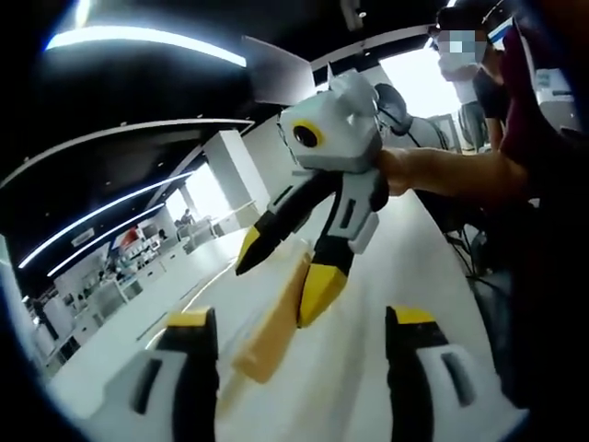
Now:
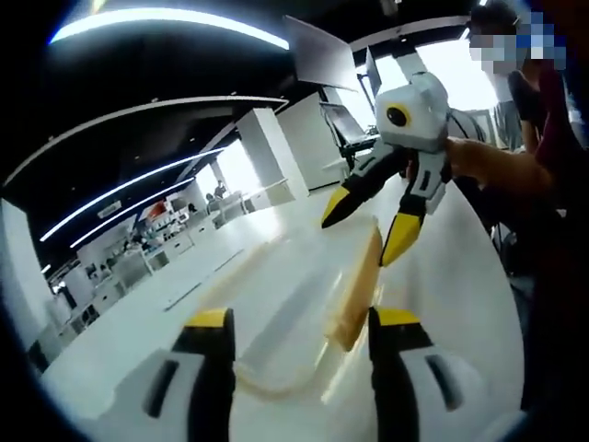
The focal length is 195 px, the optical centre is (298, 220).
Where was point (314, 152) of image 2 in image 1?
[280, 172]
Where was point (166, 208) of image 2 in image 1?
[138, 235]
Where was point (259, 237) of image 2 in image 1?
[223, 262]
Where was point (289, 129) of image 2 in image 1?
[255, 150]
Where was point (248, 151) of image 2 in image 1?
[216, 174]
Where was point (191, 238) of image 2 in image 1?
[163, 266]
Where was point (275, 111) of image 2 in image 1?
[241, 133]
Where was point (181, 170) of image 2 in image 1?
[151, 196]
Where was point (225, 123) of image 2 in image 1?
[193, 147]
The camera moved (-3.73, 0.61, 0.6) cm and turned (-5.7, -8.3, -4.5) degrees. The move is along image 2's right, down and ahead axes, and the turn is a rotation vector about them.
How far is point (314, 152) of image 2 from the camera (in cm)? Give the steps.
Match in image 1: (280, 172)
Lens distortion: small
With the camera's turn undone = (280, 172) rotated by (5.7, 8.3, 4.5) degrees = (313, 151)
Disparity in x = 313 − 314 = -1 px, too small to triangulate
Estimated depth ≈ 473.6 cm
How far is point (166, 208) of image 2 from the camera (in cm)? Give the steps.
Match in image 1: (138, 235)
Lens distortion: too large to triangulate
Estimated depth ≈ 566.6 cm
